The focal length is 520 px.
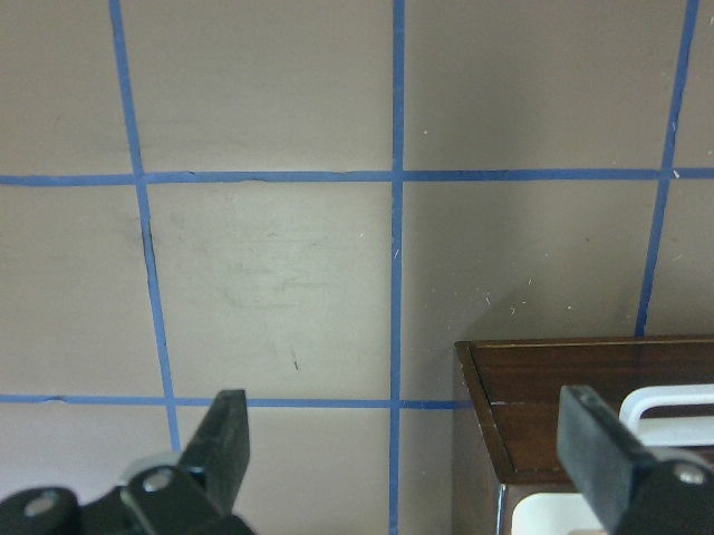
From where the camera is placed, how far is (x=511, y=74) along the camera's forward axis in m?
0.444

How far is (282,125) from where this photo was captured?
463 millimetres

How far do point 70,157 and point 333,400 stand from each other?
0.342 metres

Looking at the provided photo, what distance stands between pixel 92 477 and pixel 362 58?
53.0 cm

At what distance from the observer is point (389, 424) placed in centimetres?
54.6

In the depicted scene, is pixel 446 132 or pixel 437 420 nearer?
pixel 446 132

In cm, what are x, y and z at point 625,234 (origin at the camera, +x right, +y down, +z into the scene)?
(23.9, -2.9, 47.9)

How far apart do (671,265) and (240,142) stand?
1.357 ft

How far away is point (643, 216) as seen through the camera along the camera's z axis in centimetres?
47.4

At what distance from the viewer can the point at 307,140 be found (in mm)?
466

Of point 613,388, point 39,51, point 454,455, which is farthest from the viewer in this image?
point 454,455

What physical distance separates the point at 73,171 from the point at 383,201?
28.8 cm

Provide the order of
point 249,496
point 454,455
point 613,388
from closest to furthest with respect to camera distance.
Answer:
point 613,388, point 454,455, point 249,496

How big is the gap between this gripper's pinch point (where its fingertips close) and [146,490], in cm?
8.2

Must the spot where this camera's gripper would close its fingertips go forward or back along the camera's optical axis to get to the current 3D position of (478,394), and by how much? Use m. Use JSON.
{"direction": "forward", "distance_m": 0.259}

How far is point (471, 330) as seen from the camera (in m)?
0.512

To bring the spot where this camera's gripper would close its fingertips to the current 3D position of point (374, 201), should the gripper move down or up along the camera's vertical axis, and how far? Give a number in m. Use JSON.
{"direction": "up", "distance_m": 0.099}

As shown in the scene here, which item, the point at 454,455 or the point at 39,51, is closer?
the point at 39,51

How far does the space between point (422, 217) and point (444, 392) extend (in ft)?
0.602

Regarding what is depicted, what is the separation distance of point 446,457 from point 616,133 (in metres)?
0.361

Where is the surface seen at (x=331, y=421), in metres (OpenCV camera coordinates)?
(-0.036, 0.163, 0.547)

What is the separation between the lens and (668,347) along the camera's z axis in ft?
1.593

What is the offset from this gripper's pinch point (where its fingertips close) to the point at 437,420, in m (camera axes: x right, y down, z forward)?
(0.063, 0.122, 0.383)

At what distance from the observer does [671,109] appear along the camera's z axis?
1.467 ft

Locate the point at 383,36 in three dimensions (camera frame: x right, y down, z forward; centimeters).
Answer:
(1.4, -19.4, 43.8)

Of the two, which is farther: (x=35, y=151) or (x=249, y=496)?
(x=249, y=496)

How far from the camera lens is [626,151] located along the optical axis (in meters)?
0.458
